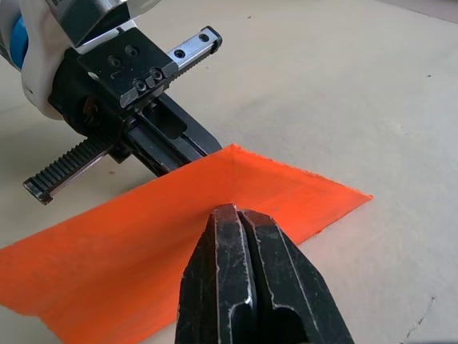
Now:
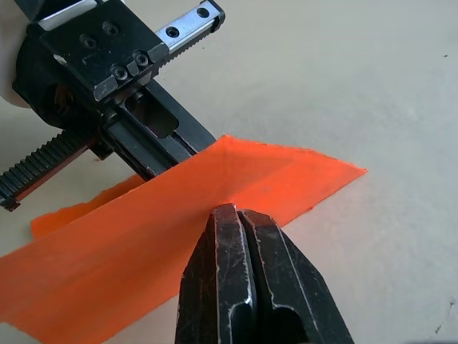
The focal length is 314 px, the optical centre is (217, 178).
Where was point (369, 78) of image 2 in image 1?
[362, 96]
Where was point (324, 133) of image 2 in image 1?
[321, 147]
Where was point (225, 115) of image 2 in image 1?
[230, 130]
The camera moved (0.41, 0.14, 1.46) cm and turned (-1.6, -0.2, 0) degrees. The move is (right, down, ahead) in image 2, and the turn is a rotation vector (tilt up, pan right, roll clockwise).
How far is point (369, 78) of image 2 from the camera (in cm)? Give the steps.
Match in image 1: (362, 96)
Lens distortion: small
With the camera's turn undone = (362, 96) rotated by (1.6, 0.2, 0) degrees = (364, 86)
Shift in y = 86 - 78 = 8 px, too small to triangulate
Estimated depth: about 19.8 cm
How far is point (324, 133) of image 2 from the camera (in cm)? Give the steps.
Match in image 1: (321, 147)
Lens distortion: small
With the camera's turn undone = (321, 147) rotated by (1.6, 0.2, 0) degrees = (323, 138)
Shift in y = 138 - 133 = 5 px, too small to triangulate
Estimated depth: about 17.4 cm
